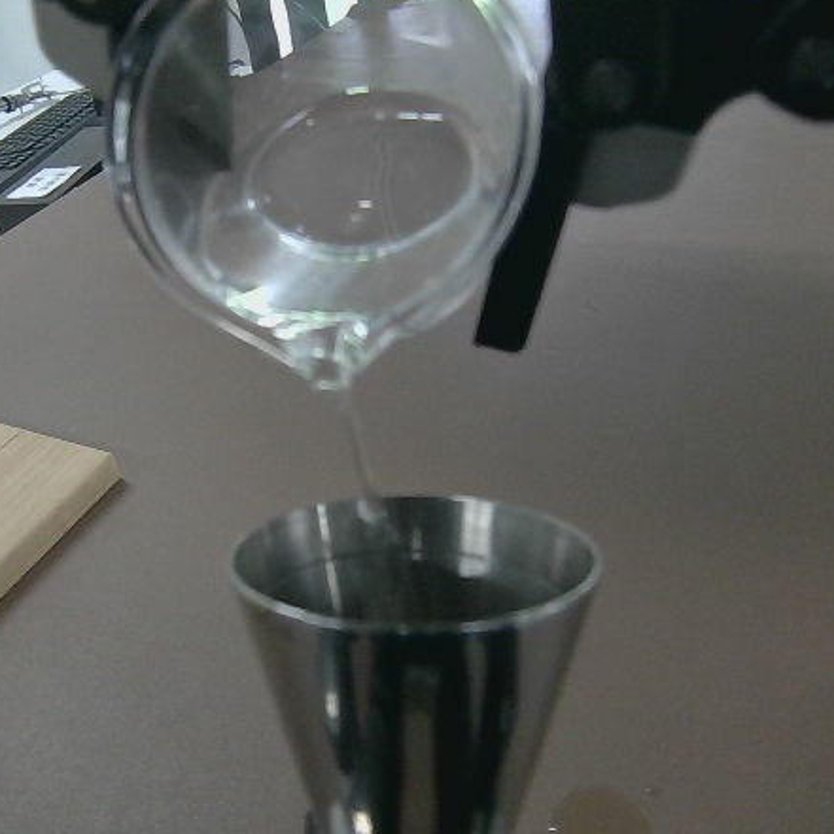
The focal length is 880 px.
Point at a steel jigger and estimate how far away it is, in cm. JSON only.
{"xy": [413, 655], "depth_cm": 10.1}
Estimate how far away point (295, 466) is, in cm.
44.4
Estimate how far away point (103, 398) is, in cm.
52.1
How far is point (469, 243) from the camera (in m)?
0.116
